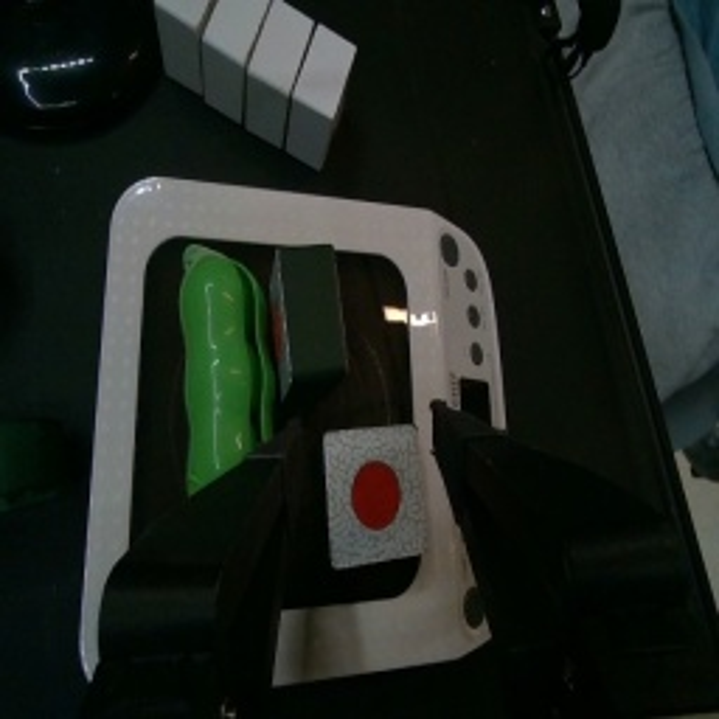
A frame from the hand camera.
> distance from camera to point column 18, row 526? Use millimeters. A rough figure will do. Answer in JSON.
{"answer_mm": 156}
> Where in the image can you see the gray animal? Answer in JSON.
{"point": null}
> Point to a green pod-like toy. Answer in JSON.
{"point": [214, 366]}
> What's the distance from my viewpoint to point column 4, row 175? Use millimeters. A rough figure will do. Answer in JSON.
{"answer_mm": 178}
